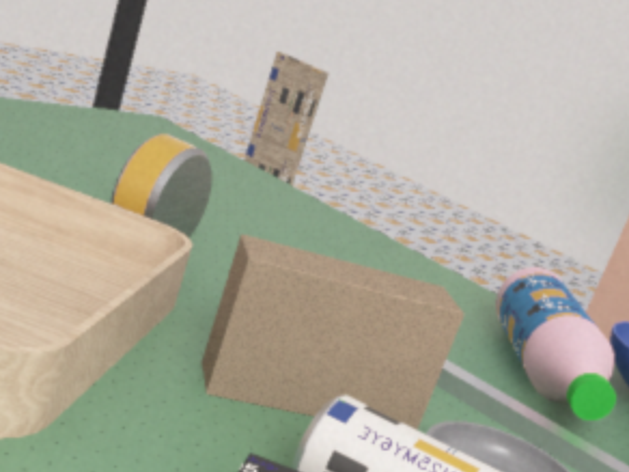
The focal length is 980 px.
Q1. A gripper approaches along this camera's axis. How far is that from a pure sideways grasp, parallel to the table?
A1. 15 deg

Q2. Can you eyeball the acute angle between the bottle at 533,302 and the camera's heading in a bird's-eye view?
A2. 5 deg

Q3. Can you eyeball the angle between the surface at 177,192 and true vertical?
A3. 0 deg

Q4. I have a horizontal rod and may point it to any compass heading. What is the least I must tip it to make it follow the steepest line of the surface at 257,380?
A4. 90 deg

